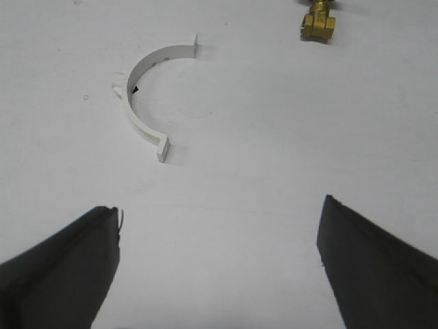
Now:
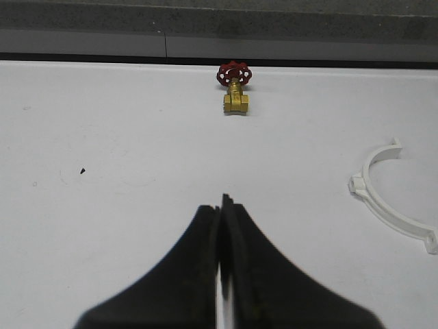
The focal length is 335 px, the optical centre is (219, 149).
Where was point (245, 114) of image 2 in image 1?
[326, 41]
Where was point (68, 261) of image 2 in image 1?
[117, 189]
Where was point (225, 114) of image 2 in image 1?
[302, 38]
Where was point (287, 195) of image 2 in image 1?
[359, 155]
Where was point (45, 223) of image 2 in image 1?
[95, 144]
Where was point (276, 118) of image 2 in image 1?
[364, 52]
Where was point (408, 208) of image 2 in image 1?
out of view
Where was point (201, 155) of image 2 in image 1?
[266, 89]
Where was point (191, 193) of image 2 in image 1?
[250, 135]
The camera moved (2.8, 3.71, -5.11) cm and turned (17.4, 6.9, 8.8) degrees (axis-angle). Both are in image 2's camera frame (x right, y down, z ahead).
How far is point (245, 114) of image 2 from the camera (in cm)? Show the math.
In image 1: (326, 41)
Lens distortion: small
With the camera's turn undone = (326, 41) rotated by (-17.4, -6.9, -8.8) degrees = (270, 137)
Parallax in x = 270 − 245 = 25 px
Pixels from centre = 270 − 219 = 51 px
Depth = (focal length × move right − pixels from centre × move ahead) ÷ parallax = (335 × 2.8 − 51 × (-5.11)) ÷ 25 = (938 − (-260.61)) ÷ 25 = 1198.61 ÷ 25 = 47.9 cm
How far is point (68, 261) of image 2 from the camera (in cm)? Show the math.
In image 1: (117, 189)
Lens distortion: small
With the camera's turn undone = (117, 189) rotated by (-17.4, -6.9, -8.8) degrees = (75, 326)
Parallax in y = 326 − 261 = 65 px
Pixels from centre = 326 − 149 = 177 px
Depth = (focal length × move down − pixels from centre × move ahead) ÷ parallax = (335 × 3.71 − 177 × (-5.11)) ÷ 65 = (1242.85 − (-904.47)) ÷ 65 = 2147.32 ÷ 65 = 33.0 cm
